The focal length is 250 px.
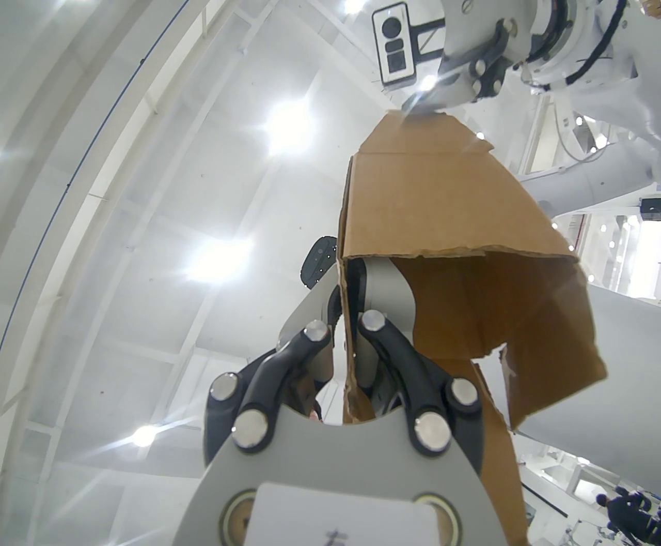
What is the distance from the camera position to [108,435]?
3.490 m

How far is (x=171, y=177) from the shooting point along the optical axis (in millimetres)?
3091

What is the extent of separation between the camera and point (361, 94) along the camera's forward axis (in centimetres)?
354.3

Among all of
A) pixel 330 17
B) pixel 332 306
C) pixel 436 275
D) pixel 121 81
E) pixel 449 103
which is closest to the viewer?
pixel 332 306

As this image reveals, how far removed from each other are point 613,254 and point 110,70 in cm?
805.4

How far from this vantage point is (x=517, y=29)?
0.488ft

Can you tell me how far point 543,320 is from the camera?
116mm

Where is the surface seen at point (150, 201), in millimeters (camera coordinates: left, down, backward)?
(2492, -785, -3099)

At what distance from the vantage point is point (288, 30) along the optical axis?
3.079m

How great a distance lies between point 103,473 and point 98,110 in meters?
5.296

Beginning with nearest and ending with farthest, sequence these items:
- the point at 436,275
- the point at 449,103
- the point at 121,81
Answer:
the point at 449,103 → the point at 436,275 → the point at 121,81

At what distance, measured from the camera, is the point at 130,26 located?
7.443 ft

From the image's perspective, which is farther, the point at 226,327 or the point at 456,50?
the point at 226,327

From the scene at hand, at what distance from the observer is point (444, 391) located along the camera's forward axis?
68 mm

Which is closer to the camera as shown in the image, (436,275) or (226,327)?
(436,275)

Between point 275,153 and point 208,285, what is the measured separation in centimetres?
215.5

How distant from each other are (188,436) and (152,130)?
4.642 m

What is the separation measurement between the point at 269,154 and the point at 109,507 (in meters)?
5.850

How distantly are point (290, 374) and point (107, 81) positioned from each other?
12.574 feet

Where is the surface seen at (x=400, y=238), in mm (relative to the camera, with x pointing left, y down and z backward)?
(-23, -9, -93)

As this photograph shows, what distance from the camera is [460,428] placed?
0.194 feet

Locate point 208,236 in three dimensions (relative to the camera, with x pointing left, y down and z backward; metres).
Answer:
(1.848, -0.366, -3.423)
